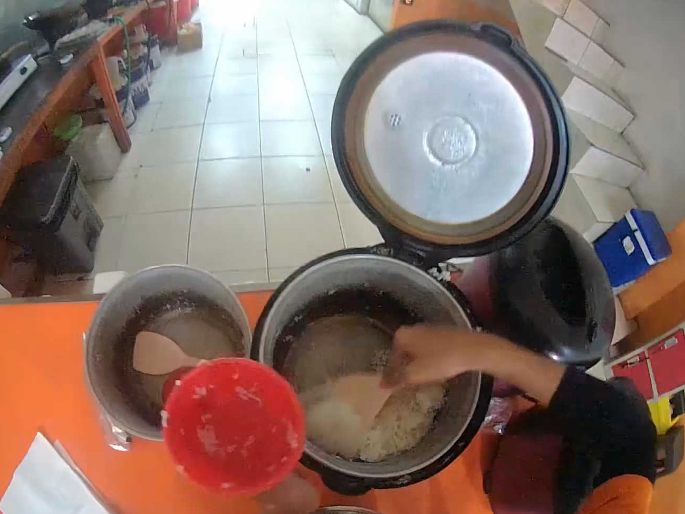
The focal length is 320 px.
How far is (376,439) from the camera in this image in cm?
31.4

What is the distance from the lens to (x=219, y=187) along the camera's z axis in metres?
1.757

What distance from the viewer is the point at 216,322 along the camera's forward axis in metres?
0.512

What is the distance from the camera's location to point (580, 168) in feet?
4.677

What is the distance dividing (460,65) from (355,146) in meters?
0.147

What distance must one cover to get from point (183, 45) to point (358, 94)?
11.007 feet

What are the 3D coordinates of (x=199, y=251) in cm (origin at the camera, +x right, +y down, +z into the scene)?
(-73.0, -2.9, 154.7)

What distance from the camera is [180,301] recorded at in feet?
1.599

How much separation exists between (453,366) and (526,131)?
0.256 meters

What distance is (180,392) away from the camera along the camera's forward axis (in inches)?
7.06

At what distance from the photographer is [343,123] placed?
32.2 cm

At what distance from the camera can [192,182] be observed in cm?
173.6

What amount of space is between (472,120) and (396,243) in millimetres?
170

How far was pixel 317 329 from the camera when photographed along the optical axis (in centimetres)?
43.6

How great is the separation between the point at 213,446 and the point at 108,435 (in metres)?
0.312

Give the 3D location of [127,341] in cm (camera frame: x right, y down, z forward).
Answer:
(-32.5, 13.2, 40.4)

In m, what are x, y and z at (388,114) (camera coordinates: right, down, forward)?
(0.052, -0.152, 0.321)
